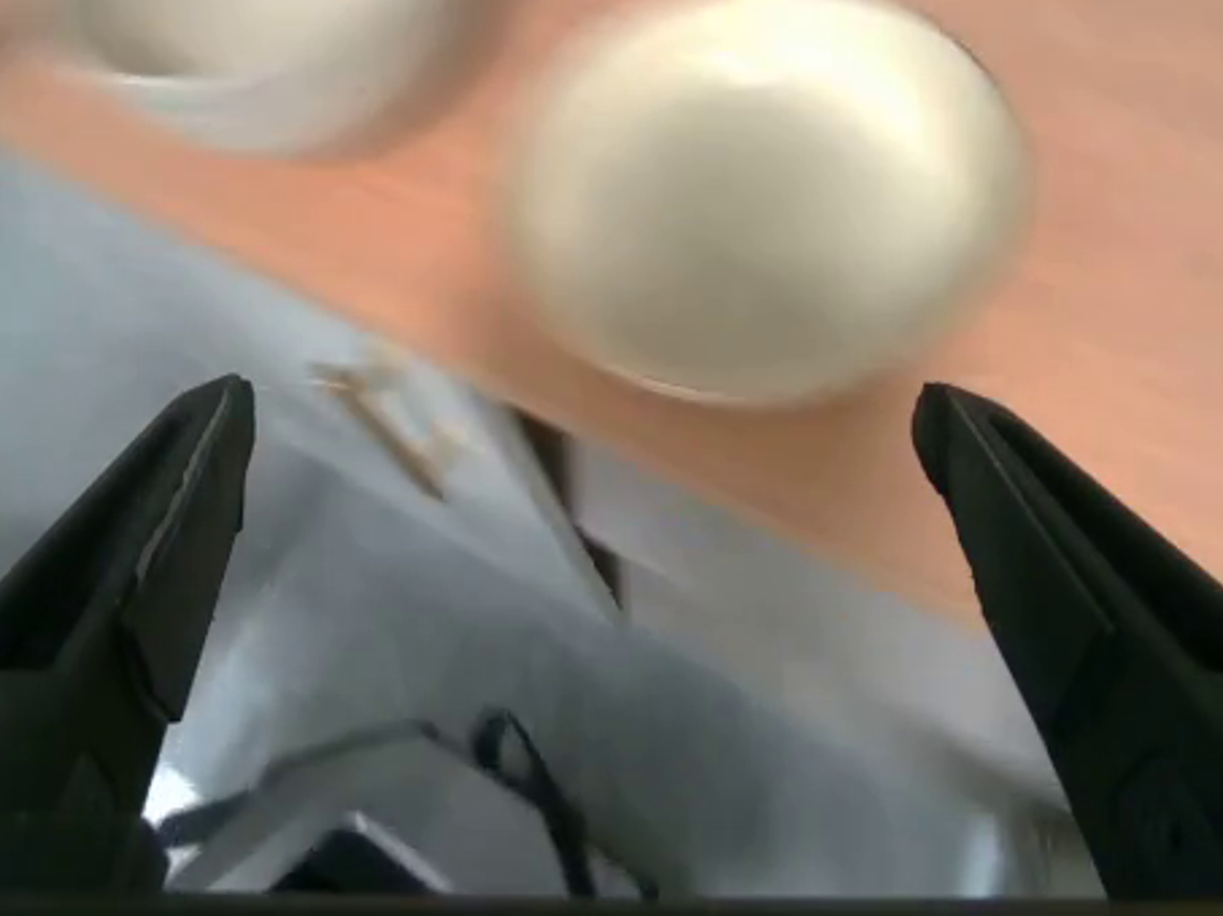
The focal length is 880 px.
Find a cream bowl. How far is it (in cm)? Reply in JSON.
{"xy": [770, 185], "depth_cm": 27.5}
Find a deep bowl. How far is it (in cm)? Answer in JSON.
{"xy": [265, 22], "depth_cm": 33.5}
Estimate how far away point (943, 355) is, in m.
0.241
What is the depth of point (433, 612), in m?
1.062
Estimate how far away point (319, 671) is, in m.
1.080
